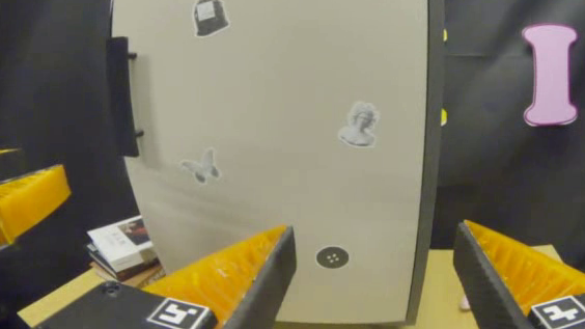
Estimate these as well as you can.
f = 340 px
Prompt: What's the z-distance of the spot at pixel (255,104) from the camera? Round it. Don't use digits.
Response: twenty-five centimetres

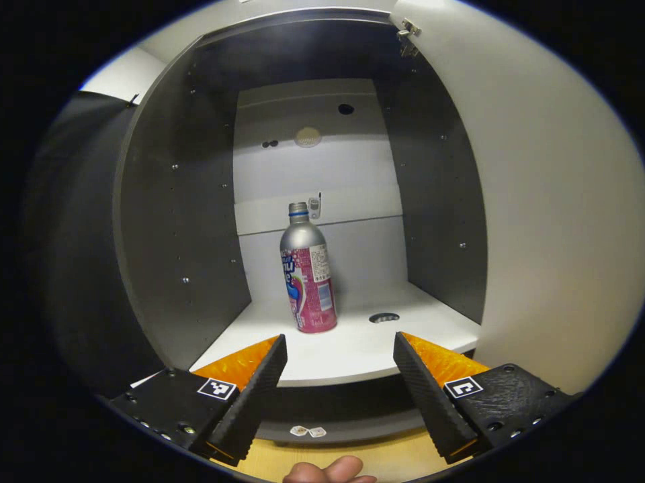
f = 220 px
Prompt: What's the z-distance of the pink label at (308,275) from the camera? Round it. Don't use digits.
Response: twenty-six centimetres

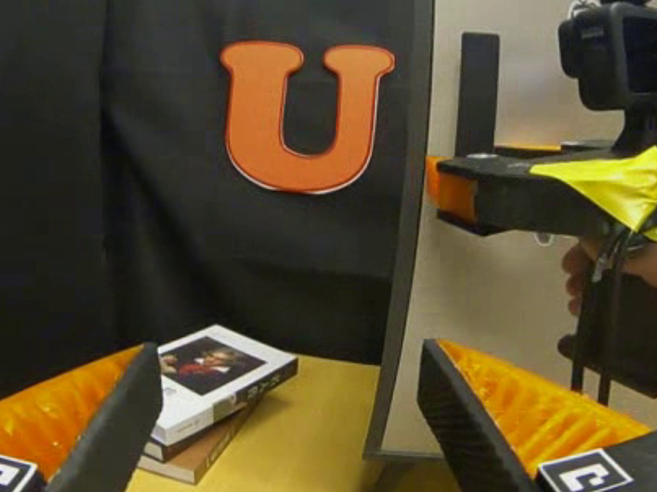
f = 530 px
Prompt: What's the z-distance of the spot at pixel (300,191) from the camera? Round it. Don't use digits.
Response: eighty-nine centimetres

